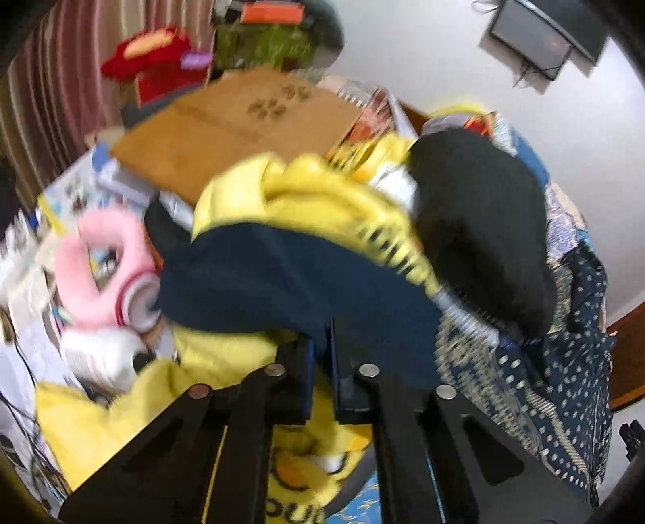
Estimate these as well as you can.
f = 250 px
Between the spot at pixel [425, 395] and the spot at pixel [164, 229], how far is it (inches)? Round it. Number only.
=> 12
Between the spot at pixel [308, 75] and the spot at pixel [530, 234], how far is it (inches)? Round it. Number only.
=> 34
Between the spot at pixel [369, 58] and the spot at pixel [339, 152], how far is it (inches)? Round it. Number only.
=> 47
